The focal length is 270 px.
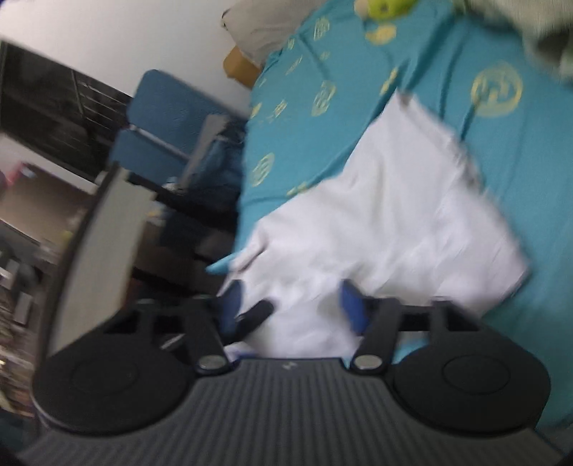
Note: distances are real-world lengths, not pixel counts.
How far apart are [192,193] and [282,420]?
4.247ft

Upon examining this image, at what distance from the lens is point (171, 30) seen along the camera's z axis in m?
1.02

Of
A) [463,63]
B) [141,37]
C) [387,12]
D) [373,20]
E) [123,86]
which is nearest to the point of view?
[463,63]

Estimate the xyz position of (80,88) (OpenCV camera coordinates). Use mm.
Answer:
(-1399, -895, 1177)

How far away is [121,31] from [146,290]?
5.202 feet

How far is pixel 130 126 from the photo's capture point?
1.45 meters

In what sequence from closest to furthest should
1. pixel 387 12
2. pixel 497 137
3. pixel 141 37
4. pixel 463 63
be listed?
pixel 497 137
pixel 463 63
pixel 387 12
pixel 141 37

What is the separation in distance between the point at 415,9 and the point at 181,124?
1.37 metres

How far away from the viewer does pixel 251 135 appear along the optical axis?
2.632ft

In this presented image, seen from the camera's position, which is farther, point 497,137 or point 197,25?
point 197,25

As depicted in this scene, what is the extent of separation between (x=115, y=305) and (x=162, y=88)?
1199 millimetres

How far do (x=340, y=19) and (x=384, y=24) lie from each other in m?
0.28

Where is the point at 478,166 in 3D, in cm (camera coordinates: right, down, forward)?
(17.3, -5.3, 19.8)

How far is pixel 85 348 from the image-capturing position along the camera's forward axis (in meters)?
0.05

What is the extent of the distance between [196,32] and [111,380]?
4.934 feet

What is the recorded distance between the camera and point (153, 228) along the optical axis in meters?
1.72

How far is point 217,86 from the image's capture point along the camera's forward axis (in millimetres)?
1316

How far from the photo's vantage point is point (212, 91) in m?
1.34

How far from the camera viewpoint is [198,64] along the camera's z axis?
3.935 ft

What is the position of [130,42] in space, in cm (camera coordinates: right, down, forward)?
(-88.7, -99.5, 101.6)

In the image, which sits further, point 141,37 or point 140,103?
point 140,103

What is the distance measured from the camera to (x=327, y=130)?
1.420 feet

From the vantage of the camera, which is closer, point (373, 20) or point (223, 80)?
point (373, 20)
